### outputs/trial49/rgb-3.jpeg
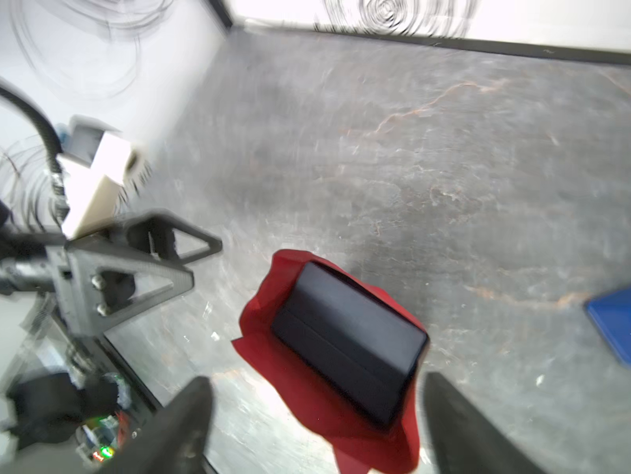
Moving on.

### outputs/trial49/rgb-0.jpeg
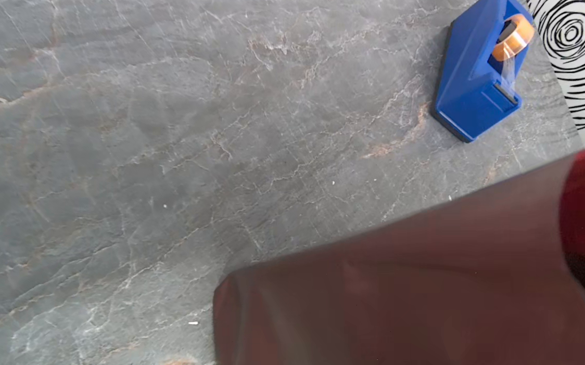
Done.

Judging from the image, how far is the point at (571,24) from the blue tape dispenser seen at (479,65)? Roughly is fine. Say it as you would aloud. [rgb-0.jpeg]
thirty-eight centimetres
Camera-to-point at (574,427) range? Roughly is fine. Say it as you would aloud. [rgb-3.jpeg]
twenty-seven centimetres
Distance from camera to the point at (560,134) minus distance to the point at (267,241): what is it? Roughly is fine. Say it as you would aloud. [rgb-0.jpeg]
twenty-six centimetres
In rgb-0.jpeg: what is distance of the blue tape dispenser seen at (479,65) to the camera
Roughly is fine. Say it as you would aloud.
thirty-six centimetres
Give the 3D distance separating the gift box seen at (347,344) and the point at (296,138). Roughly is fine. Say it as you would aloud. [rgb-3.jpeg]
thirty-seven centimetres
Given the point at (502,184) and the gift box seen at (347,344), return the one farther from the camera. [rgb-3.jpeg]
the point at (502,184)
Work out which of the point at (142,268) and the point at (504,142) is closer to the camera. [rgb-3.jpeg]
the point at (142,268)
